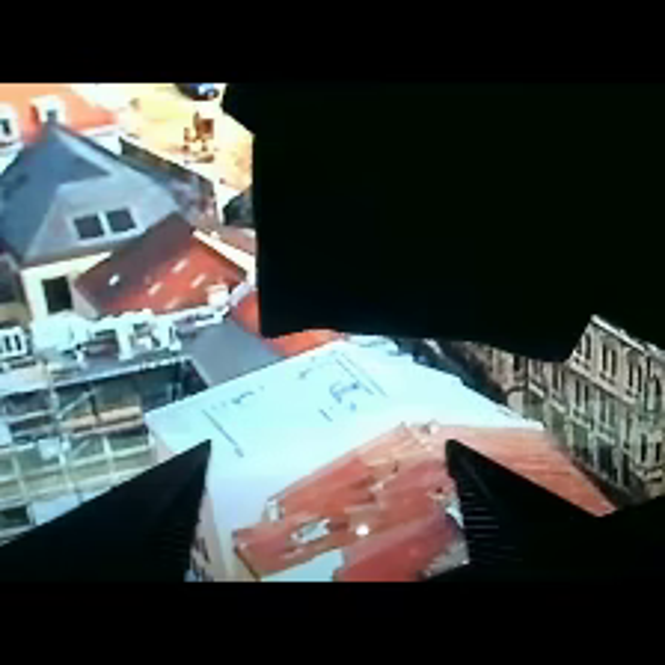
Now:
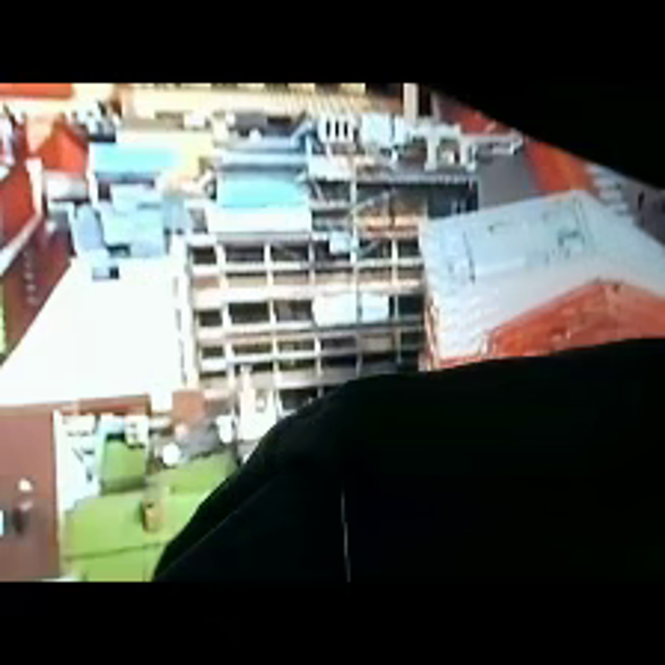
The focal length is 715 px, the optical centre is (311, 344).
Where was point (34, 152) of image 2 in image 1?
out of view
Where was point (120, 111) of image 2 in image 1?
out of view
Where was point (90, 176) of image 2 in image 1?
out of view
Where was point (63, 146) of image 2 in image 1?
out of view
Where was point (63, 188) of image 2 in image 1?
out of view
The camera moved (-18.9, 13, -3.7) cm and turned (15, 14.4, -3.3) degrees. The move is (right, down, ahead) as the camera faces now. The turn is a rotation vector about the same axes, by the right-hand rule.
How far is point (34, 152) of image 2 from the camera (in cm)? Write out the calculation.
Match in image 1: out of view, so can't triangulate
Depth by eye ≈ 22.2 cm
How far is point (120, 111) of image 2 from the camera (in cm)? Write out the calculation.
Match in image 1: out of view, so can't triangulate
Depth by eye ≈ 22.6 cm
